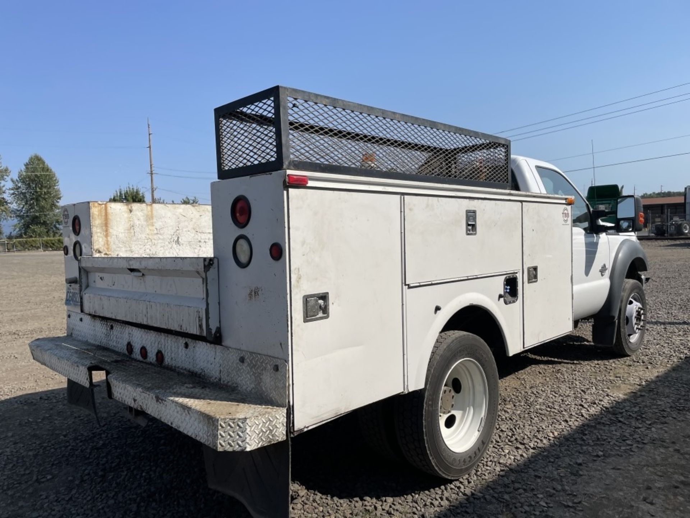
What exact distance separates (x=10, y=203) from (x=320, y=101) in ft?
280

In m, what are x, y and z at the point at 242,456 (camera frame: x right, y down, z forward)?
(-0.53, 1.02, 2.60)

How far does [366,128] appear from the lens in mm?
2938

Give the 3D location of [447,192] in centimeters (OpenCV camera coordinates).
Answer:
(65, -42, 317)

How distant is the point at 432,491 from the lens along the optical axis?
10.2 feet

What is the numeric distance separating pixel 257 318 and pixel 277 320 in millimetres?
156

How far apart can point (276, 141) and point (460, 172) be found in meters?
1.60

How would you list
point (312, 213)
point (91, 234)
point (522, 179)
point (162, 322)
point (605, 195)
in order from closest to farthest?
point (312, 213) < point (162, 322) < point (91, 234) < point (522, 179) < point (605, 195)

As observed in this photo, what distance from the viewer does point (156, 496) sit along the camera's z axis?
316 centimetres

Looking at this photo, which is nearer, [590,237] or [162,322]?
[162,322]

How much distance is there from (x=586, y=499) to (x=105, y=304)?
10.9 ft

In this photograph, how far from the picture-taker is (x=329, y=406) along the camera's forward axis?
2438 millimetres

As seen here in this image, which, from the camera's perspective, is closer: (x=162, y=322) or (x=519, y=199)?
(x=162, y=322)

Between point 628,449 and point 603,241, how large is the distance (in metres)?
2.57

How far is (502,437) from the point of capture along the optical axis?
3852mm

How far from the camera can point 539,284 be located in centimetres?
413

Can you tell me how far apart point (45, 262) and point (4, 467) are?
29.5 metres

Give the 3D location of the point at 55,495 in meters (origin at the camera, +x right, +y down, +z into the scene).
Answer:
(-1.85, 1.51, 3.21)

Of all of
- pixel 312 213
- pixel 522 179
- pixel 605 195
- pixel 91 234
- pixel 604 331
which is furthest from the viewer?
pixel 605 195

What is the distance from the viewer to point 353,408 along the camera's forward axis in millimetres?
2555

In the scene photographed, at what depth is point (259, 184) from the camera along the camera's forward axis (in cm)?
239

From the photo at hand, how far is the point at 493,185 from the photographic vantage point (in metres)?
3.75

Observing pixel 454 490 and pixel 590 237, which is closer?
pixel 454 490
